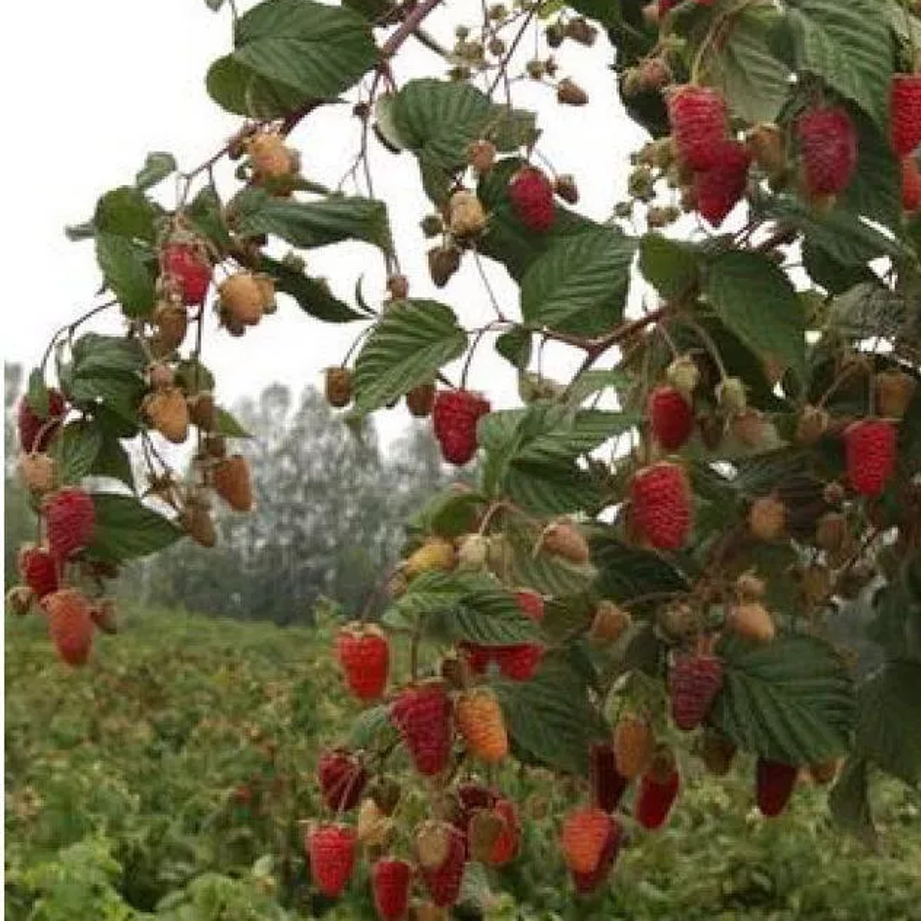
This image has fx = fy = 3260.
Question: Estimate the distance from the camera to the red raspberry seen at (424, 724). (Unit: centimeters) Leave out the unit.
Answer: 114.0

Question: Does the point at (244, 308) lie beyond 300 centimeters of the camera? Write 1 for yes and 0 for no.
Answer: 0

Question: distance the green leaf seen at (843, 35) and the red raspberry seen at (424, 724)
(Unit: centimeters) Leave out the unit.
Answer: 27.9

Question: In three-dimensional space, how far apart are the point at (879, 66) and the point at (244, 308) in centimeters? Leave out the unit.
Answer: 25.0

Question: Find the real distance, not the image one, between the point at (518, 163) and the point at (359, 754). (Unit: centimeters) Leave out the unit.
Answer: 24.0

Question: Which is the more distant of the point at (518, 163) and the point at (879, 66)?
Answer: point at (518, 163)

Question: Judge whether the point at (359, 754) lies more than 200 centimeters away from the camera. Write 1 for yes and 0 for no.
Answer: 0

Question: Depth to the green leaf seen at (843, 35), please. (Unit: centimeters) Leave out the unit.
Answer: 110.0

